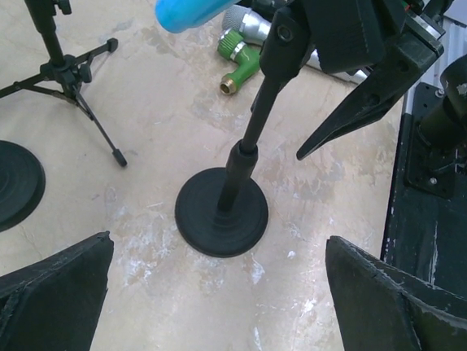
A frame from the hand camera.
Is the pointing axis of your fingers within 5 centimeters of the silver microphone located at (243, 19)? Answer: no
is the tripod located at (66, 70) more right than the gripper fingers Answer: no
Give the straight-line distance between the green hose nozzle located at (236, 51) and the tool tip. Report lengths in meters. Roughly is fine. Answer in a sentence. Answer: The distance separating the green hose nozzle located at (236, 51) from the fingertips is 0.42 meters.
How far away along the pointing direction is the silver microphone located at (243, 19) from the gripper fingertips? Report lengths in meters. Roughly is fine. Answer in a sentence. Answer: Along the tool axis, the silver microphone located at (243, 19) sits beyond the tool tip by 0.44 meters.
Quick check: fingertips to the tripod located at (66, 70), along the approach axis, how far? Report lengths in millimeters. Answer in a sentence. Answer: To be level with the tripod located at (66, 70), the gripper must still advance 271 millimeters.
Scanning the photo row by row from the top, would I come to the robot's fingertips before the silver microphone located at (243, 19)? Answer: No.
